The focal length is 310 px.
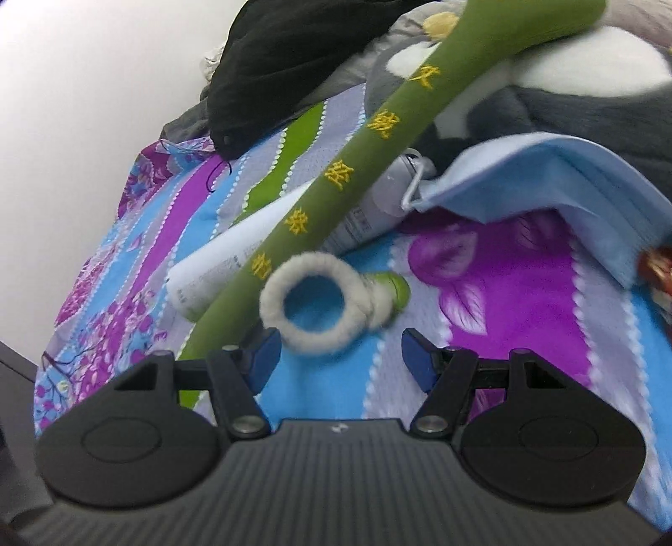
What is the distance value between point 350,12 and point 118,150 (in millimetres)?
1259

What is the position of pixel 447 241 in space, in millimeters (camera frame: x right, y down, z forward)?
(68, -12, 192)

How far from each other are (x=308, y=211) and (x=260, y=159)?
9.57 inches

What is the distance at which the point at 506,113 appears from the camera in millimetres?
148

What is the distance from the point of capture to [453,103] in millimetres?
162

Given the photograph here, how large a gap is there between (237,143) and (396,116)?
1.193 ft

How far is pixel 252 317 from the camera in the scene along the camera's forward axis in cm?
20.5

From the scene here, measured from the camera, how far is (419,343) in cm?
11.1

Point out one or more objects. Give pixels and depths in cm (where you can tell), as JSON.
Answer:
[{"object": "black garment", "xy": [294, 62], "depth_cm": 36.6}, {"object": "furry white ring", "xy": [313, 303]}, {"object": "blue face mask", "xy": [546, 176], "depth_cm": 12.9}]

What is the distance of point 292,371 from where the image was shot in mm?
191

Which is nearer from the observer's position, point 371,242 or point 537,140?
point 537,140

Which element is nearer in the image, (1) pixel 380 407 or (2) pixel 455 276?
(1) pixel 380 407

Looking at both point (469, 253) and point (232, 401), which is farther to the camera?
point (469, 253)

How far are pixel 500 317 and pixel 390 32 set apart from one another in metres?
0.387

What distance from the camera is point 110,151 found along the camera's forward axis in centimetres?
102.9

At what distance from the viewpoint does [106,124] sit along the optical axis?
3.242 feet

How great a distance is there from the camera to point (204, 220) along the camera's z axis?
1.175ft

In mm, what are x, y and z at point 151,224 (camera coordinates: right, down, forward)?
(-324, -60, 461)
